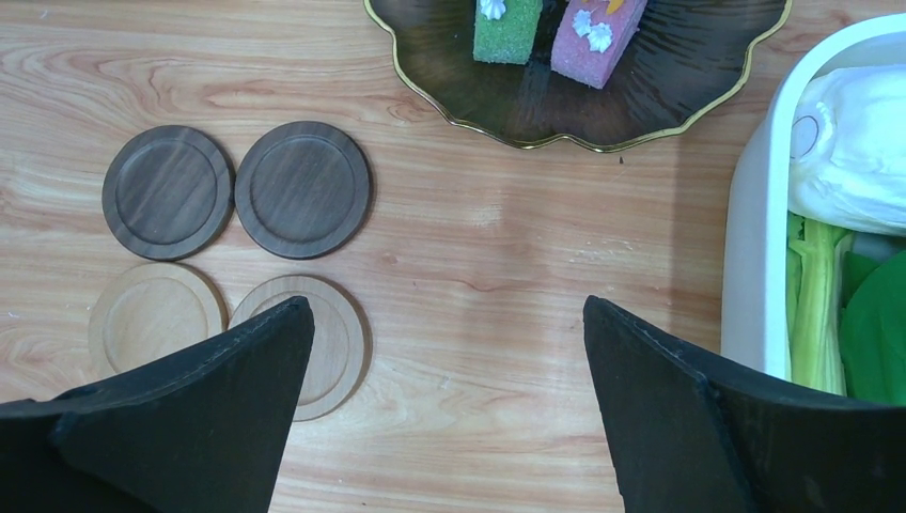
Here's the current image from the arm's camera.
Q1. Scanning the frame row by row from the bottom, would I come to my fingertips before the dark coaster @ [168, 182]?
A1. yes

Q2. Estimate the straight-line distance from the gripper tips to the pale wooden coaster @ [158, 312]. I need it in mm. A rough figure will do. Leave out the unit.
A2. 233

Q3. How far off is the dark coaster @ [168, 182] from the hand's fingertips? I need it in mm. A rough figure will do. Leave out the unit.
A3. 241

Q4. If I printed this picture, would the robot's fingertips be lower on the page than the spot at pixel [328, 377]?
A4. no

